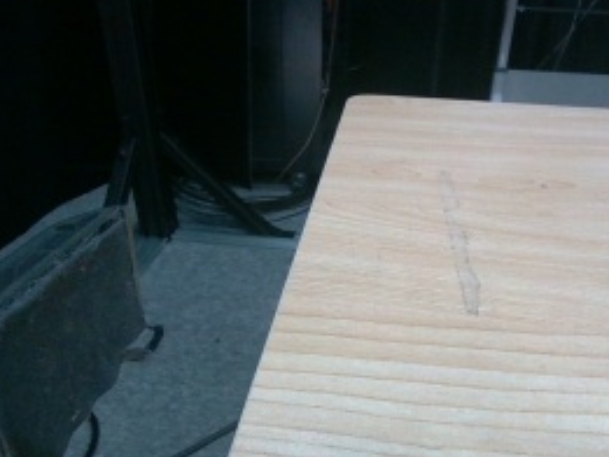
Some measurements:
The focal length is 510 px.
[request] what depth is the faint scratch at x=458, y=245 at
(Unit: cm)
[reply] 26
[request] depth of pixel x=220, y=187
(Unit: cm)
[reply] 131
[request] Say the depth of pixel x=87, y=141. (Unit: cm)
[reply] 140
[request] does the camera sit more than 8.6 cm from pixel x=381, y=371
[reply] yes
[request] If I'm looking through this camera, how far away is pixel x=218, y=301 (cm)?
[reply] 117
